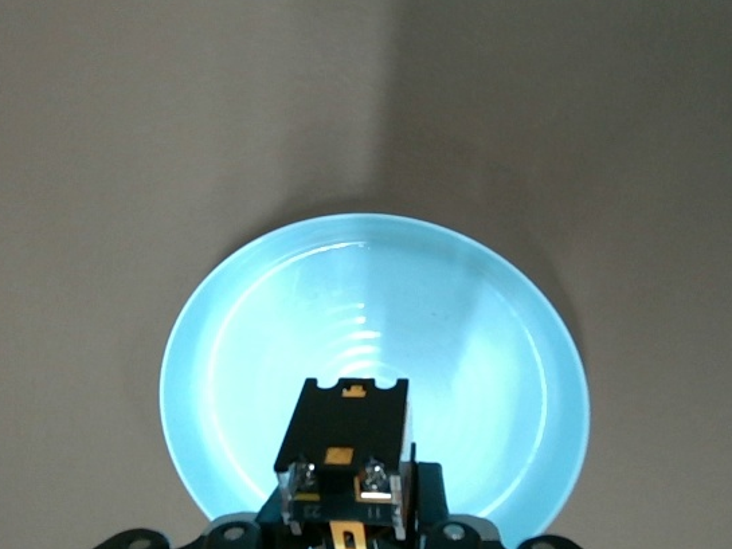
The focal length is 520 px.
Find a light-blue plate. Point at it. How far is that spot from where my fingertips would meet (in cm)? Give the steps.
Where the fingertips would meet: at (362, 509), depth ≈ 16.4 cm
Light-blue plate: at (351, 294), depth ≈ 21.9 cm
Forward = object depth - fingertip depth = 21.9 - 16.4 = 5.5 cm
Right of the fingertips ≈ -0.8 cm
Down from the fingertips ≈ -7.0 cm
Straight-line distance = √(forward² + right² + down²) = √(5.5² + (-0.8)² + (-7.0)²) = 8.9 cm
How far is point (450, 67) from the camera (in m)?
0.194
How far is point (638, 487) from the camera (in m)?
0.245
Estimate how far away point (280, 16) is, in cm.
19.3
